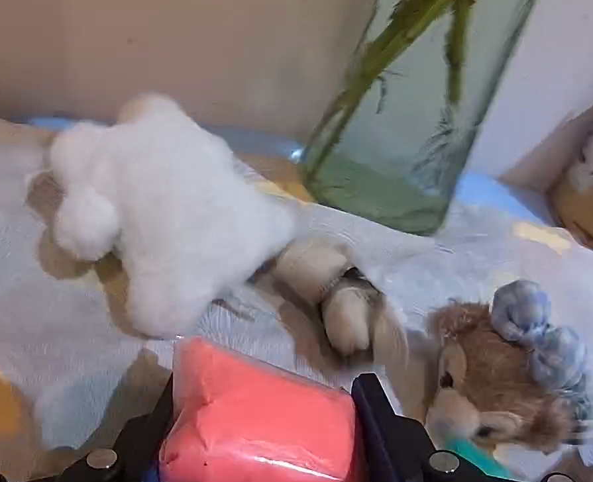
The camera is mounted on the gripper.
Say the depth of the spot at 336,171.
23.2 centimeters
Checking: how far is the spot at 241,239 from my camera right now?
14.3 centimeters
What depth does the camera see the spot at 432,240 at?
22.1 centimeters
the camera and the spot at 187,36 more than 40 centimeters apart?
No
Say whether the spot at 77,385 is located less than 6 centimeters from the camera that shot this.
No
